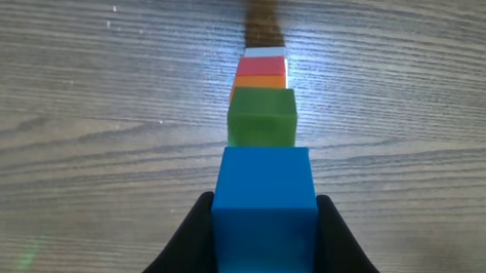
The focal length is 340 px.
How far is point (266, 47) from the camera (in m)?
0.215
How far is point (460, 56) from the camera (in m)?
0.219
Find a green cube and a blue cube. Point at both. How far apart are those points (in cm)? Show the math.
Green cube: at (261, 108), depth ≈ 13.1 cm
Blue cube: at (264, 210), depth ≈ 8.1 cm
Difference in the image plane ≈ 2.5 cm
Depth difference = 13.1 − 8.1 = 5.0 cm
Straight-line distance = √(difference in the image plane² + depth difference²) = √(2.5² + 5.0²) = 5.6 cm
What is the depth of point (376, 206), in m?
0.274
